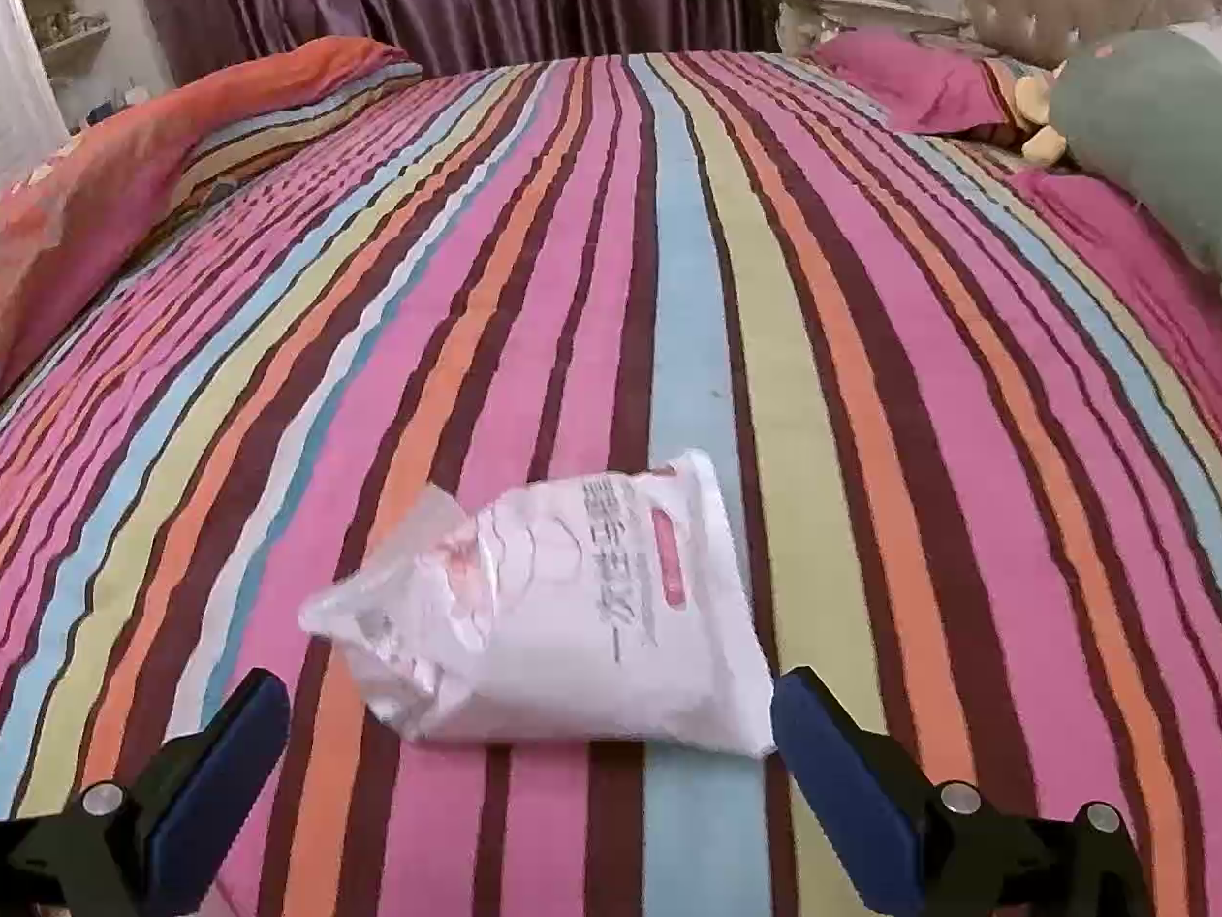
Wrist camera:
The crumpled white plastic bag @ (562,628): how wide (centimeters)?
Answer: 6.4
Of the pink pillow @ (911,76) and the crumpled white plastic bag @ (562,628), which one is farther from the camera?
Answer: pink pillow
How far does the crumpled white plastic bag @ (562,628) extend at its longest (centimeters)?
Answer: 10.3
